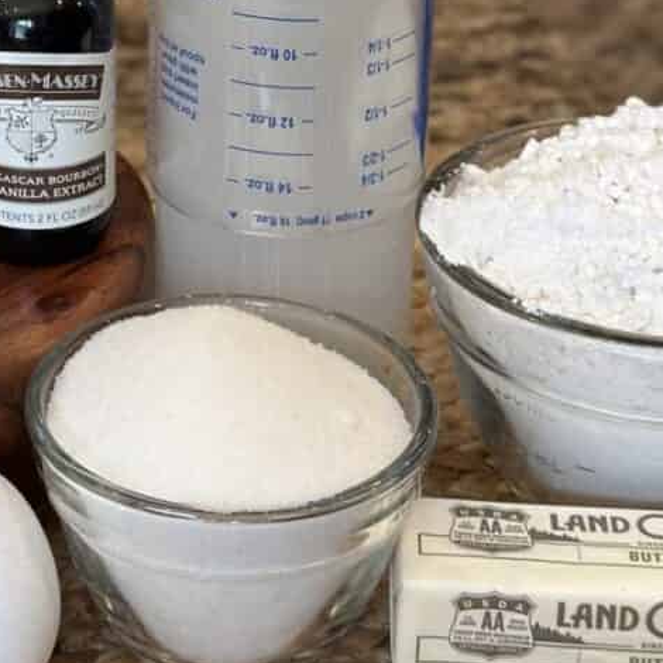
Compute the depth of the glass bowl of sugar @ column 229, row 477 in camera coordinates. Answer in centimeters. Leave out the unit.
77.2
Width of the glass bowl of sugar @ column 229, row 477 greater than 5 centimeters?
Yes
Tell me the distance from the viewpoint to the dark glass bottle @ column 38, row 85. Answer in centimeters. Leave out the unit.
82.5
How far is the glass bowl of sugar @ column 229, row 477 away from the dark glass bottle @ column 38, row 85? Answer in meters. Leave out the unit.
0.114
